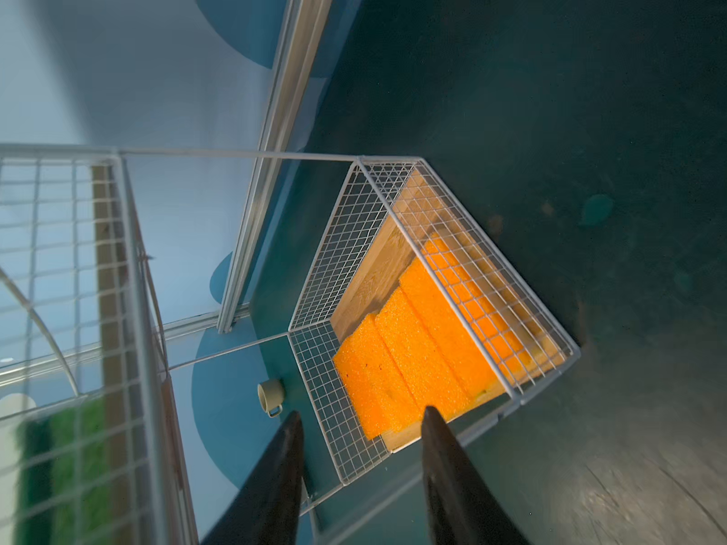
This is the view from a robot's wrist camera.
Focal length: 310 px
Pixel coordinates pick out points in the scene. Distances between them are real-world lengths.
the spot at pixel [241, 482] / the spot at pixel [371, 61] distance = 37.5 in
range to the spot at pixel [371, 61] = 12.6 in
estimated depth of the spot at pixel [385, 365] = 14.3 in
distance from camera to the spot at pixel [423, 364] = 12.1 in
